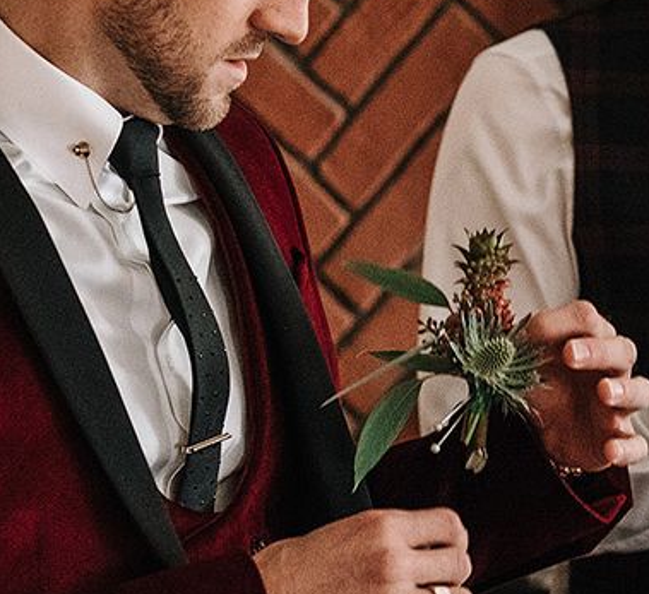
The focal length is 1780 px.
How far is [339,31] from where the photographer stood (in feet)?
10.1

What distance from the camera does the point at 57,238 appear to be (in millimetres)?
1579

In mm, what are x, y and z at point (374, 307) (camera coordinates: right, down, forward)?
(86, 18, 3112)

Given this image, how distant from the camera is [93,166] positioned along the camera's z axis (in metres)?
1.60

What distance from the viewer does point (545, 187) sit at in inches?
82.9

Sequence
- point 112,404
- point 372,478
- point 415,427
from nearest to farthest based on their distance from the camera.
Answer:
point 112,404, point 372,478, point 415,427

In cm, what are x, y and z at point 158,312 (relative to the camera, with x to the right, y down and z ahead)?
(-15, 1, 160)

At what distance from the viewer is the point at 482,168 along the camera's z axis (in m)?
2.10

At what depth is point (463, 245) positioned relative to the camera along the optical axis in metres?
2.13

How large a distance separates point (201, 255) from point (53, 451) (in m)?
0.29

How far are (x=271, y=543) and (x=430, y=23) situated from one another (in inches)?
64.7

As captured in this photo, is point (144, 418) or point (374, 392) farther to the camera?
point (374, 392)

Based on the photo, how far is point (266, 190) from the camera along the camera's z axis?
1817 millimetres

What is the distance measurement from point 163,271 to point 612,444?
1.45ft

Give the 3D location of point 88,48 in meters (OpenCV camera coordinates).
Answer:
(-0.21, -0.22, 1.58)

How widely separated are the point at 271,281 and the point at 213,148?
0.15 meters

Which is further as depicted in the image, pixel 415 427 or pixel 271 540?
pixel 415 427

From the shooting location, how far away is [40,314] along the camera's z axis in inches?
57.6

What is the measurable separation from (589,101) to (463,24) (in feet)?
3.22

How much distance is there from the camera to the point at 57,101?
5.13 ft

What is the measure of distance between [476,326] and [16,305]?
1.33 ft

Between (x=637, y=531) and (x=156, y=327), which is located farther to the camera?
(x=637, y=531)

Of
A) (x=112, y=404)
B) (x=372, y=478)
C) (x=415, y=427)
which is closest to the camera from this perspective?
(x=112, y=404)
